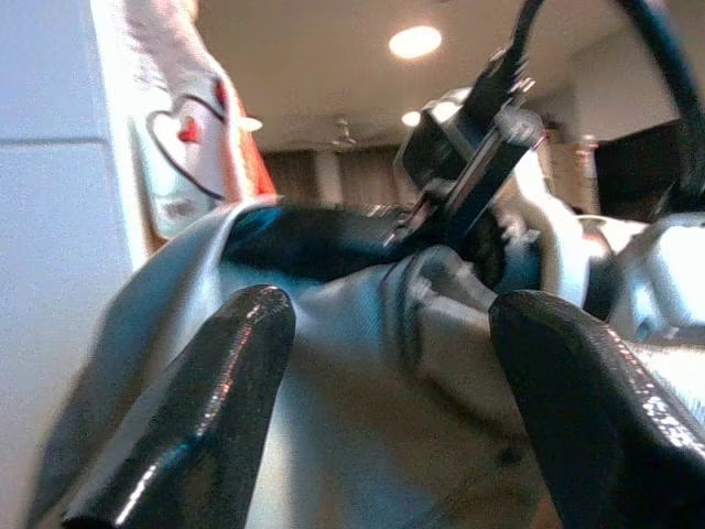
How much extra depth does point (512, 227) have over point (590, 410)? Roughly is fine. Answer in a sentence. Measured from the camera, point (512, 227) sits behind point (590, 410) by 7 cm.
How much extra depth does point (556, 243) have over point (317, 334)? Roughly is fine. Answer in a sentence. Measured from the camera, point (556, 243) sits behind point (317, 334) by 2 cm.
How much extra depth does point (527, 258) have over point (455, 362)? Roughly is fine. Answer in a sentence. Measured from the camera, point (527, 258) sits behind point (455, 362) by 4 cm.
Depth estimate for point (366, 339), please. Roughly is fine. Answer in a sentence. Point (366, 339) lies at roughly 11 cm from the camera.
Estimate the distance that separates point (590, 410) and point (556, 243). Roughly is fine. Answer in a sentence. The distance from point (590, 410) to point (556, 243) is 8 cm.
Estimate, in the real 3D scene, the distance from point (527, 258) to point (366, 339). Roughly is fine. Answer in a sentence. The straight-line distance between point (527, 258) and point (366, 339) is 6 cm.
